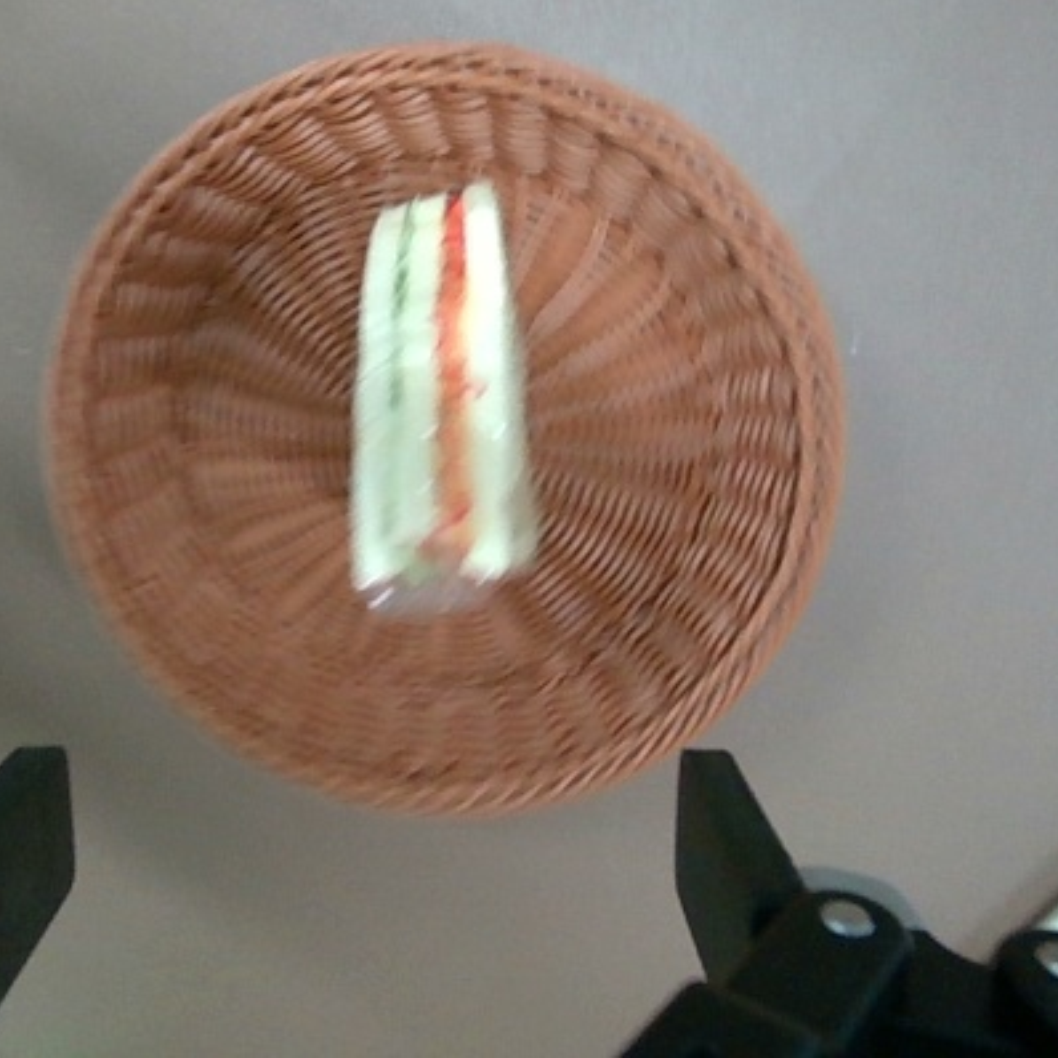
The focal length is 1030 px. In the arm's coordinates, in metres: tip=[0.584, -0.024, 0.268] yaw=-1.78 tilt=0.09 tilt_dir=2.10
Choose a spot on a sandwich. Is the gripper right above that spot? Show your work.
Sandwich: pixel (445, 394)
Spot straight below the gripper: (450, 491)
Offset right in the image: about -0.003 m
Offset up in the image: about 0.026 m
Image right, in the arm's axes = (cos(yaw), sin(yaw)) = (cos(-1.78), sin(-1.78)) = (-0.208, -0.978)
Image up, in the arm's axes = (-sin(yaw), cos(yaw)) = (0.978, -0.208)
Move = offset right * image right + offset up * image up = -0.003 * (-0.208, -0.978) + 0.026 * (0.978, -0.208) = (0.026, -0.002) m
New position = tip + move = (0.584, -0.024) + (0.026, -0.002) = (0.610, -0.026) m
Distance to move = sqrt(0.026^2 + (-0.002)^2) = 0.026 m
Lined up (within 0.02 m)? 0.026 >= 0.02, so no
